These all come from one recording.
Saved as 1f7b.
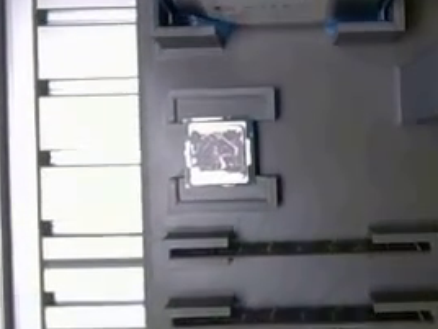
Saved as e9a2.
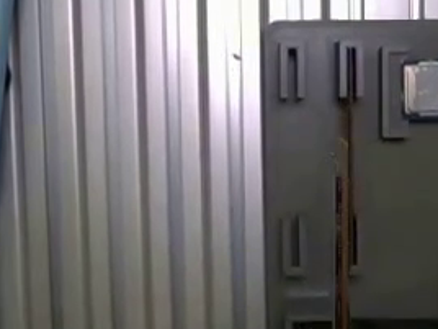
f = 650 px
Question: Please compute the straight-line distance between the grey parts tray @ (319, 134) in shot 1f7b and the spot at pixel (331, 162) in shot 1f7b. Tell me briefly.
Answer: Straight line: 16 mm.

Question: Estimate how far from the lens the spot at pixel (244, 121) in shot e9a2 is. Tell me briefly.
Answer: 419 mm or so.

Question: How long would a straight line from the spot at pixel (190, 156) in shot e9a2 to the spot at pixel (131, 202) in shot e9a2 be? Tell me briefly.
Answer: Approximately 48 mm.

